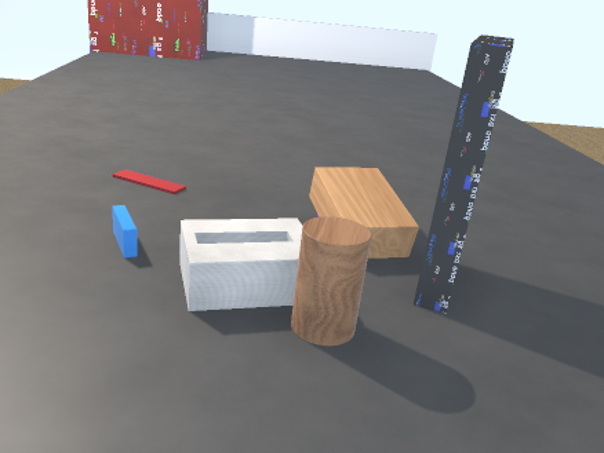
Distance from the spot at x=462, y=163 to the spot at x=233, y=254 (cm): 18.7cm
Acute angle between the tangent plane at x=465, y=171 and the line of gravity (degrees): 0 deg
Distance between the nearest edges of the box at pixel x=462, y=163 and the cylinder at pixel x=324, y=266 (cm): 6.7cm
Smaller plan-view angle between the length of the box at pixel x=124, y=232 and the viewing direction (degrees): 29 deg
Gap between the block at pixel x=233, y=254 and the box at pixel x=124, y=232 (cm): 3.9cm
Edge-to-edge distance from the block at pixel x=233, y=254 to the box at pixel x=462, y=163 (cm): 8.2cm
